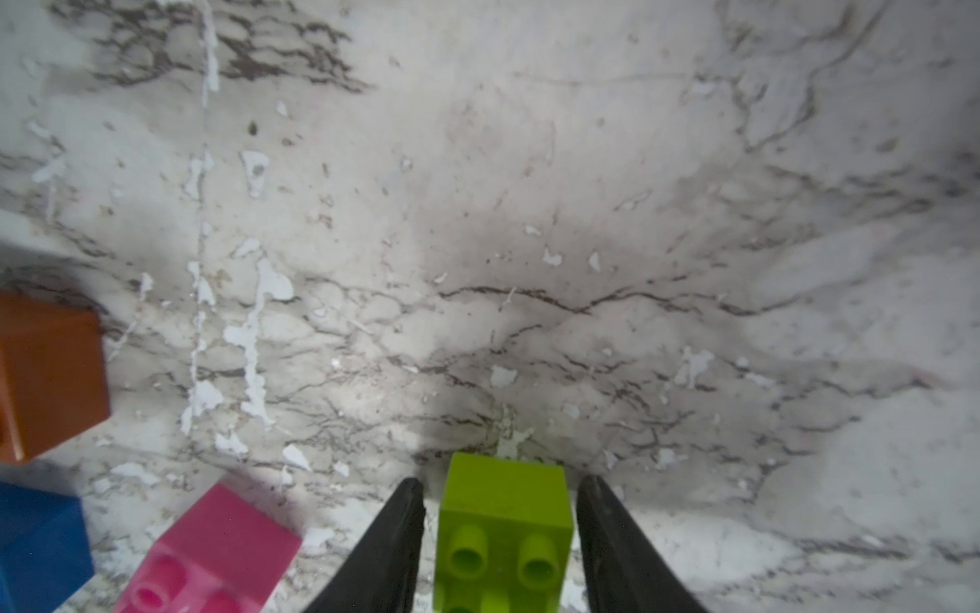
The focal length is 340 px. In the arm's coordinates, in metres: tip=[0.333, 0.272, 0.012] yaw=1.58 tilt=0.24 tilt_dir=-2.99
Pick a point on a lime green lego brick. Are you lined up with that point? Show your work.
Lime green lego brick: pixel (505, 512)
Going straight down, the gripper lands at: (494, 501)
Error right in the image: about 0.003 m
Error up in the image: about 0.014 m (measured parallel to the ground, though from here the point appears below the landing spot)
Image right, in the arm's axes = (cos(yaw), sin(yaw)) = (cos(1.58), sin(1.58)) = (-0.009, 1.000)
Image up, in the arm's axes = (-sin(yaw), cos(yaw)) = (-1.000, -0.009)
Move = error right * image right + error up * image up = 0.003 * (-0.009, 1.000) + 0.014 * (-1.000, -0.009) = (-0.014, 0.003) m
Target = tip + move = (0.333, 0.272) + (-0.014, 0.003) = (0.319, 0.275) m
Distance to move = sqrt((-0.014)^2 + 0.003^2) = 0.014 m
Lined up (within 0.02 m)? 0.014 < 0.02, so yes
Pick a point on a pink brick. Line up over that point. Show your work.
Pink brick: pixel (216, 563)
Going straight down, the gripper lands at: (494, 501)
Error right in the image: about -0.073 m
Error up in the image: about -0.012 m
Image right, in the arm's axes = (cos(yaw), sin(yaw)) = (cos(1.58), sin(1.58)) = (-0.009, 1.000)
Image up, in the arm's axes = (-sin(yaw), cos(yaw)) = (-1.000, -0.009)
Move = error right * image right + error up * image up = -0.073 * (-0.009, 1.000) + (-0.012) * (-1.000, -0.009) = (0.013, -0.073) m
Target = tip + move = (0.333, 0.272) + (0.013, -0.073) = (0.346, 0.199) m
Distance to move = sqrt(0.013^2 + (-0.073)^2) = 0.074 m
Lined up to begin with (within 0.02 m)? 0.074 >= 0.02, so no
